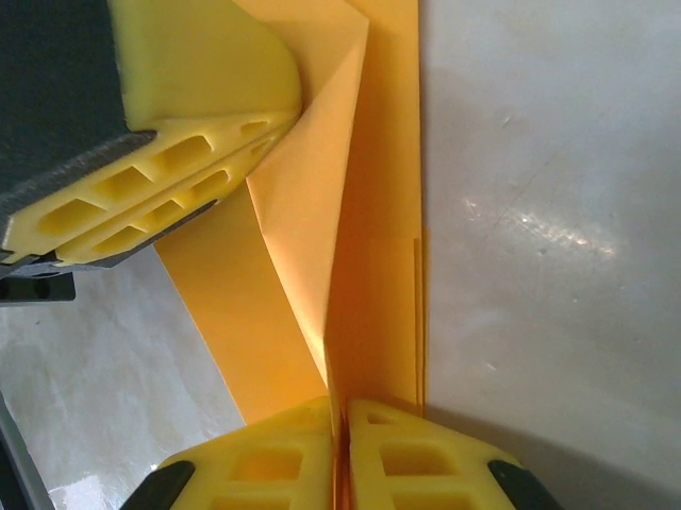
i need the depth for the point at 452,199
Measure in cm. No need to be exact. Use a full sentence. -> The point at 452,199 appears at a camera distance of 8 cm.
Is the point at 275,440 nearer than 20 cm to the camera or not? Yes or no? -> Yes.
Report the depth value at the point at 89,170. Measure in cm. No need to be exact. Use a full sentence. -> Seen from the camera, the point at 89,170 lies at a depth of 6 cm.
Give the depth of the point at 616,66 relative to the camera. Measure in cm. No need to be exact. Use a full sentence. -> From the lens, the point at 616,66 is about 6 cm away.
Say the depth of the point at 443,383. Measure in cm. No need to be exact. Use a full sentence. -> The point at 443,383 has a depth from the camera of 8 cm.
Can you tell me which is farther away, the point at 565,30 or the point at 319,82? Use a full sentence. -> Between the point at 565,30 and the point at 319,82, the object deeper in the scene is the point at 319,82.
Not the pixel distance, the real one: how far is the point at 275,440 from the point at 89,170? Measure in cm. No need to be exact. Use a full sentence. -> The distance separating the point at 275,440 and the point at 89,170 is roughly 5 cm.
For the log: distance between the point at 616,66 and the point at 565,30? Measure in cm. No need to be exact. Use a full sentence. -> The point at 616,66 and the point at 565,30 sit about 1 cm from each other.
